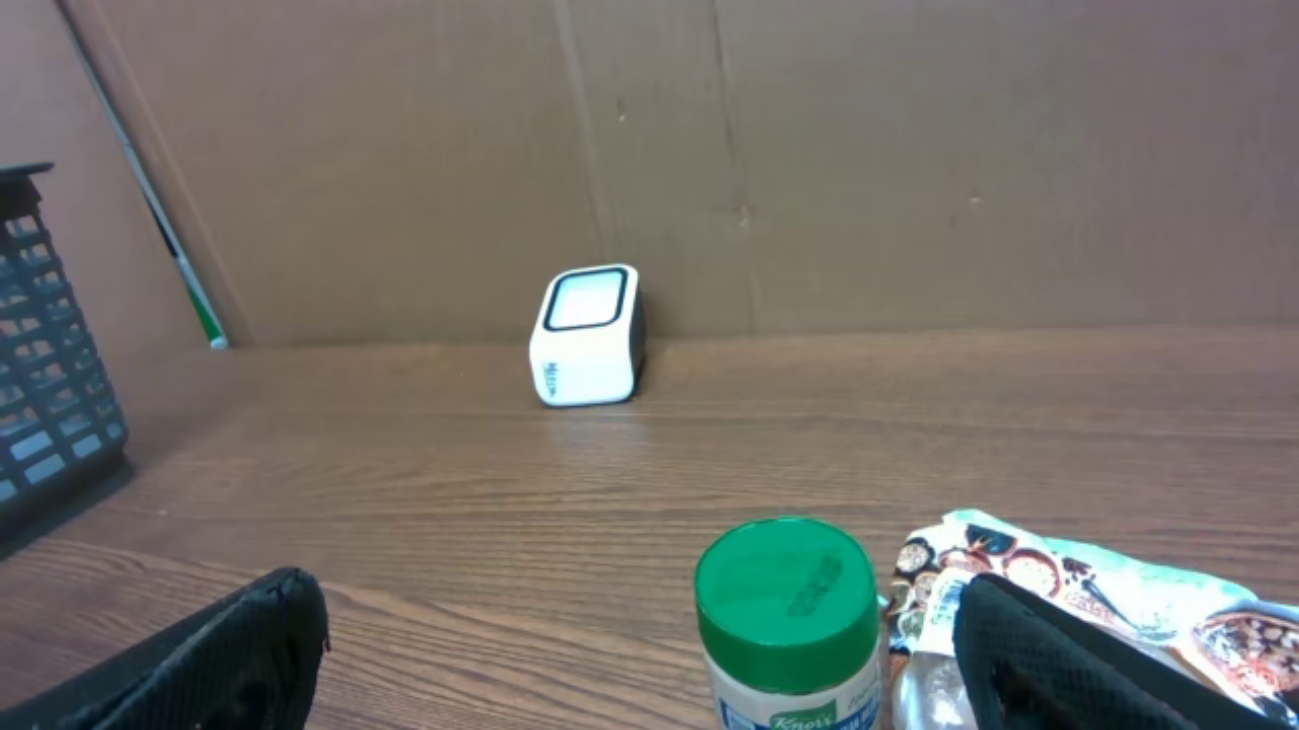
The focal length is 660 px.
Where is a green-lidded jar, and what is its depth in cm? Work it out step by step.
Position in the image: (786, 609)
Edge pixels: (702, 626), (878, 621)
Apparent span = √((878 − 702)² + (626 − 621)²) = 176 px
Actual span ≈ 6.0 cm
Distance from the camera = focal length × actual span ÷ apparent span = 660 × 6.0 ÷ 176 = 22.5 cm
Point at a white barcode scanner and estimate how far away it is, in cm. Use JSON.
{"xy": [589, 333], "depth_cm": 55.7}
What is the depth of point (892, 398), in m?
0.490
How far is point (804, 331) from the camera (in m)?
0.621
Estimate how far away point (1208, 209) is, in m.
0.464
